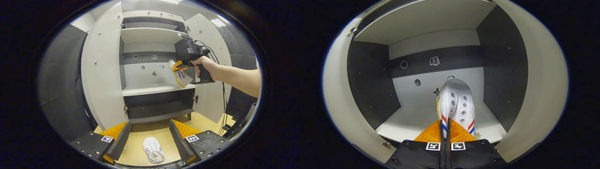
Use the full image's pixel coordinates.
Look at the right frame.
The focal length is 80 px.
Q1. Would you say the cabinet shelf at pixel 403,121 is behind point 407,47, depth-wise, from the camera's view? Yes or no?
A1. no

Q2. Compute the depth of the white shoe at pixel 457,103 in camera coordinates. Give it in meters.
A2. From where the picture was taken, the white shoe at pixel 457,103 is about 0.158 m away.

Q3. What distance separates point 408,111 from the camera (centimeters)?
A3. Point 408,111 appears at a camera distance of 37.5 cm.

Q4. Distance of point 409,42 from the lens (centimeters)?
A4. From where the picture was taken, point 409,42 is about 32.3 cm away.

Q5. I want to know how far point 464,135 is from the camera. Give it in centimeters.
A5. The estimated depth of point 464,135 from the camera is 8.5 cm.

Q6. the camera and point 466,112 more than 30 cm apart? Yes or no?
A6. no

